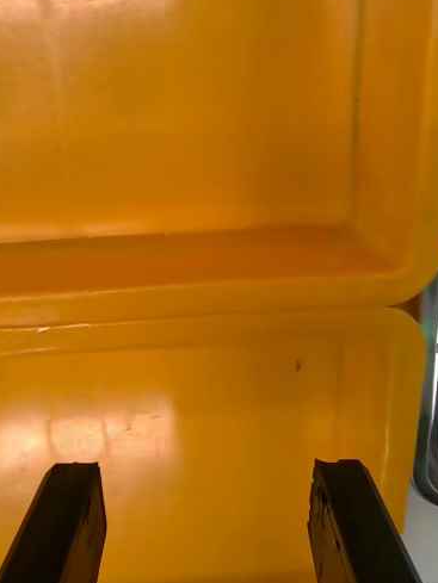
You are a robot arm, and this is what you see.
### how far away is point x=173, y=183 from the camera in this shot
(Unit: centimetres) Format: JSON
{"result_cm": 24.8}

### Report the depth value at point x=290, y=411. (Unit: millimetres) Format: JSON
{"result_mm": 308}

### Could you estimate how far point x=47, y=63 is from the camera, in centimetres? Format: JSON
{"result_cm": 22.2}

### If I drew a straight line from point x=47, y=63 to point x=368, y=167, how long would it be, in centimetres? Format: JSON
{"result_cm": 17.0}

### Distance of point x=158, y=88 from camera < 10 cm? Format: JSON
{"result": false}

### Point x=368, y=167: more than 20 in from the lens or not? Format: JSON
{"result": false}

